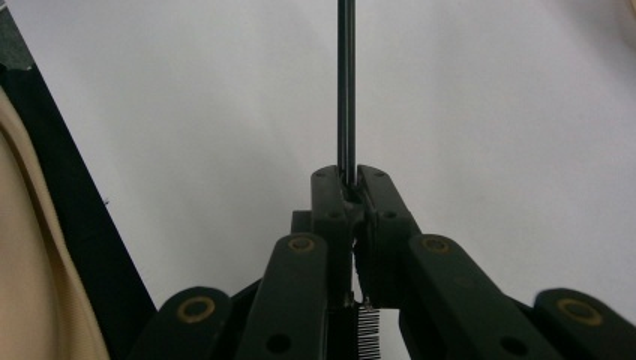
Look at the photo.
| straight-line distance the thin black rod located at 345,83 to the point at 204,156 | 4 inches |
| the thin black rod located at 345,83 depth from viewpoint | 4 inches |
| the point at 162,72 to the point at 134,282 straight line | 6 inches |
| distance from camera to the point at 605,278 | 7 inches |
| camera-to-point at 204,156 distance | 8 inches |
